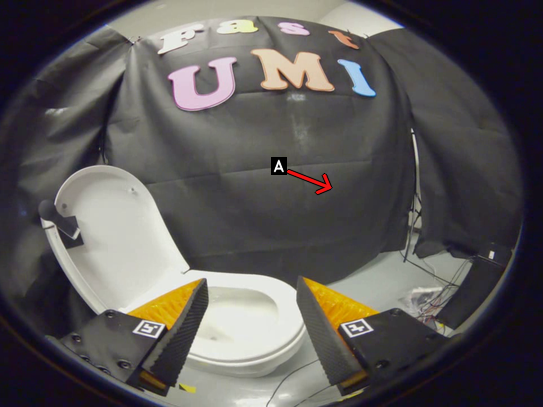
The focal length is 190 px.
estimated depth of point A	0.709 metres
